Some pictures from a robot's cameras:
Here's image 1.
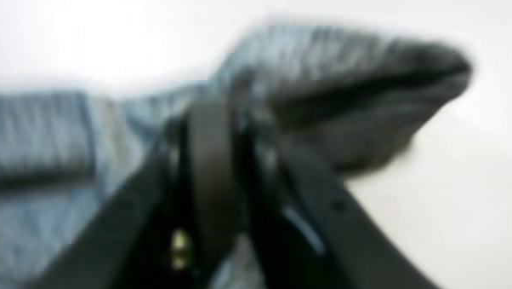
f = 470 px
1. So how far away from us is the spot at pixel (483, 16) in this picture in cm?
around 16.8 cm
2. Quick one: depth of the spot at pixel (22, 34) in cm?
around 18.7 cm
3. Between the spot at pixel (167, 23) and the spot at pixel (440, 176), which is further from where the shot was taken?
the spot at pixel (167, 23)
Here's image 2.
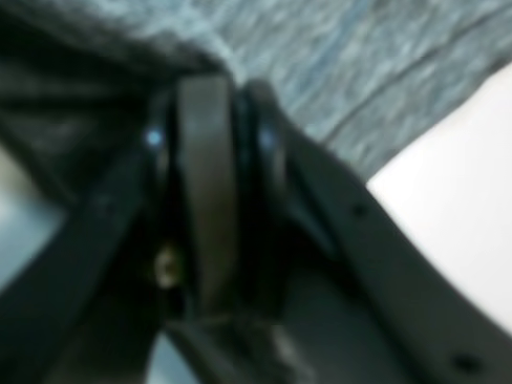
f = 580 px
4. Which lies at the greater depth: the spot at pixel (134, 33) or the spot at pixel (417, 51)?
the spot at pixel (417, 51)
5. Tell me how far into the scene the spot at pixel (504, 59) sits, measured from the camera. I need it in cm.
around 19.6 cm
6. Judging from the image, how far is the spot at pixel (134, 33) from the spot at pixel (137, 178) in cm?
around 3.9 cm
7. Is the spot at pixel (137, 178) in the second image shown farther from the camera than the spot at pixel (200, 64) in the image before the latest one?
no
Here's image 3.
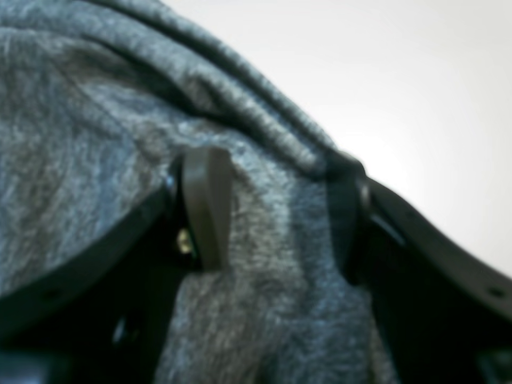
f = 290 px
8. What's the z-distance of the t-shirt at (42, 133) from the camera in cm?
around 12.3 cm
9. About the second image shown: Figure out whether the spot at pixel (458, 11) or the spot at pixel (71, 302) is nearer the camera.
the spot at pixel (71, 302)
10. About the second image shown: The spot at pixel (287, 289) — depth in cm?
around 10.0 cm
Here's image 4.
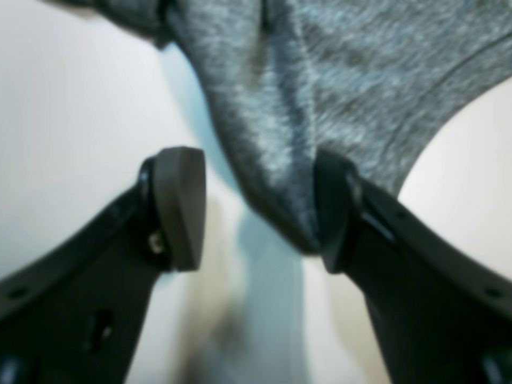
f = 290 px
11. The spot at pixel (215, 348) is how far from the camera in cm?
around 12.0 cm
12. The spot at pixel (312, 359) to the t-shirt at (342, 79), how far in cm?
around 12.9 cm
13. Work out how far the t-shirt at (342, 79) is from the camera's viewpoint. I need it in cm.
around 14.3 cm
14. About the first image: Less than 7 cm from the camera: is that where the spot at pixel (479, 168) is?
no
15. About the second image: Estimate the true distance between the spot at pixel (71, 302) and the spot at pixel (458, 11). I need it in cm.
around 17.2 cm
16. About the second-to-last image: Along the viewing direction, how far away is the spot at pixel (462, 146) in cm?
around 12.7 cm
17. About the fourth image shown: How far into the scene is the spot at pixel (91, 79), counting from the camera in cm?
around 13.3 cm
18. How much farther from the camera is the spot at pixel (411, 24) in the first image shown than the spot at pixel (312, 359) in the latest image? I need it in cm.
4.7 cm
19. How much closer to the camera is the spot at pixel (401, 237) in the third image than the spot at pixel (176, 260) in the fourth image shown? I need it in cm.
2.2 cm
